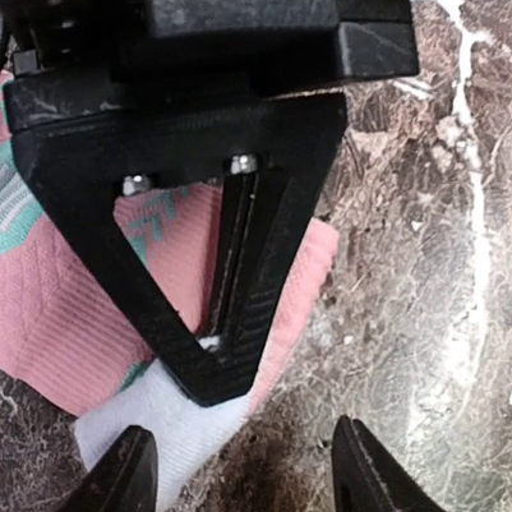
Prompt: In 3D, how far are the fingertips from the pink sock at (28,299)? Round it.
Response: Approx. 8 centimetres

